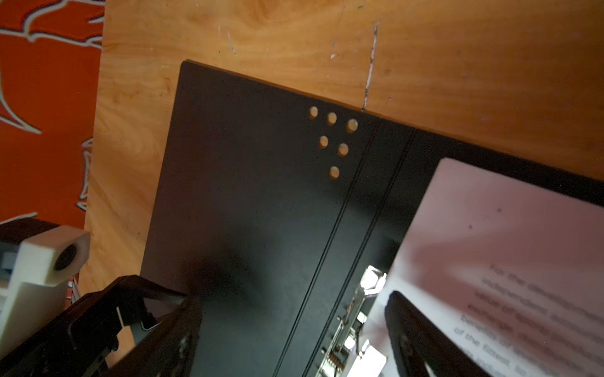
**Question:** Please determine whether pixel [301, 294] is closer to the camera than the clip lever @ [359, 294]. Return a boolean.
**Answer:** false

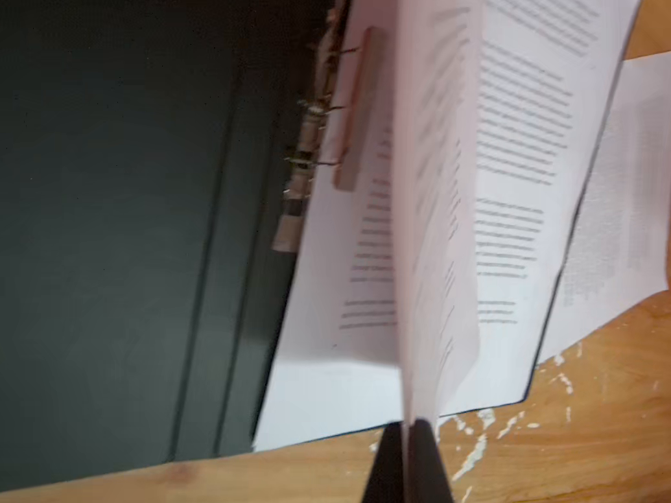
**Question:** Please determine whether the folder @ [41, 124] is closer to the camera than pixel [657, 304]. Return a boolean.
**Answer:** true

